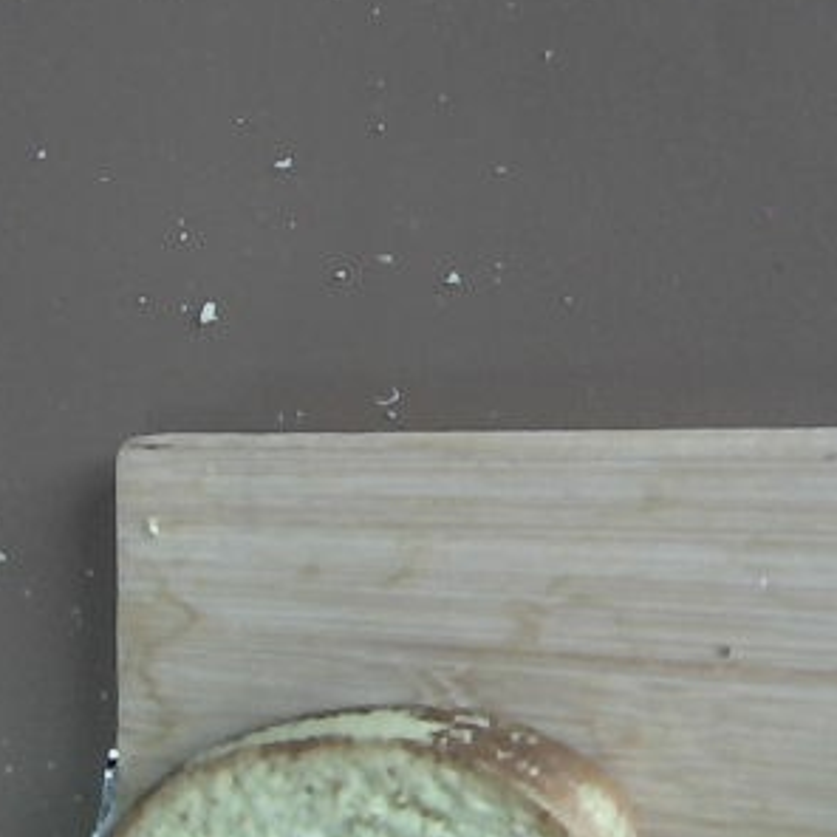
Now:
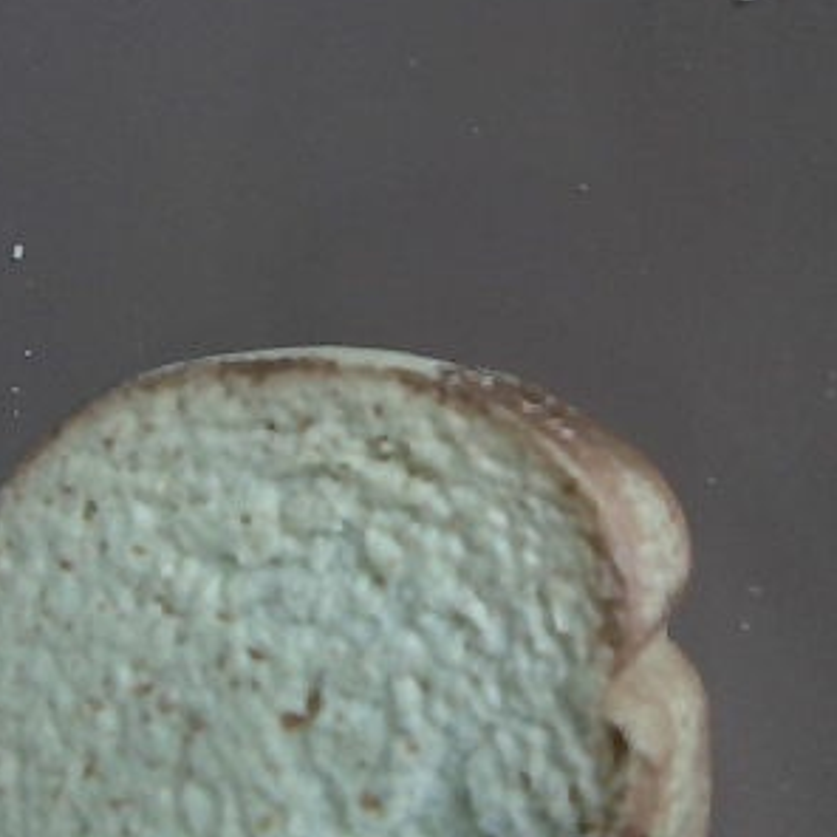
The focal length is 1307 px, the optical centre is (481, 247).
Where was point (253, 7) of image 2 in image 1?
out of view
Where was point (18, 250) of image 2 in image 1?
out of view
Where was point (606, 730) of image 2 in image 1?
out of view
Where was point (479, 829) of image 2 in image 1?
out of view
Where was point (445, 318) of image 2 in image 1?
out of view
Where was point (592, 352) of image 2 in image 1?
out of view
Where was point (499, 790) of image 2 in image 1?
out of view
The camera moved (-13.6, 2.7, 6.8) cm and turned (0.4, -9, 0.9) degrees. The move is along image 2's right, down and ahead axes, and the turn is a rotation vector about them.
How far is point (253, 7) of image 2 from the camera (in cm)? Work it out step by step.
In image 1: out of view, so can't triangulate
Depth ~ 33.4 cm
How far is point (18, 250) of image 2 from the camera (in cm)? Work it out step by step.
In image 1: out of view, so can't triangulate
Depth ~ 37.2 cm
